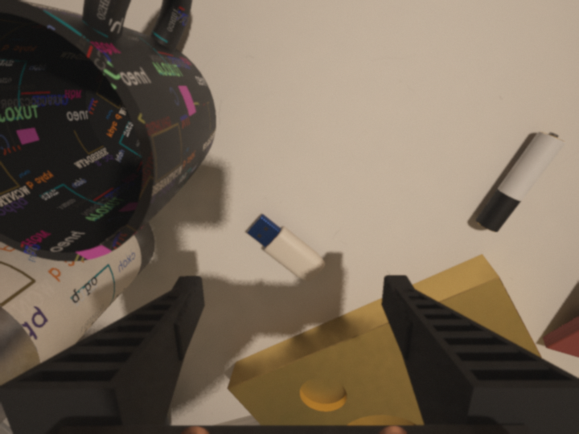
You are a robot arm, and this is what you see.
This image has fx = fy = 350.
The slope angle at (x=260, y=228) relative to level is 0 degrees.
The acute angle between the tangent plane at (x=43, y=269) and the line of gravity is 0 degrees.
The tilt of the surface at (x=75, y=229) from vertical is 1 degree.
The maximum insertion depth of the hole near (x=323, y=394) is 5 millimetres.
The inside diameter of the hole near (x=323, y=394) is 26 millimetres.
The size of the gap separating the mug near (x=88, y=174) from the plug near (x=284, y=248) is 37 millimetres.
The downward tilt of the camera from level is 65 degrees.
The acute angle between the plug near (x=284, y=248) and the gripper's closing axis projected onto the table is 40 degrees.
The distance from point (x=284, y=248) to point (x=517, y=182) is 105 millimetres.
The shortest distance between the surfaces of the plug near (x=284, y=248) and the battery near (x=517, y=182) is 72 millimetres.
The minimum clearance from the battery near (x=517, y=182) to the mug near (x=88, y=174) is 124 millimetres.
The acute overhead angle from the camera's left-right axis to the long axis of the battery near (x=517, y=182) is 68 degrees.
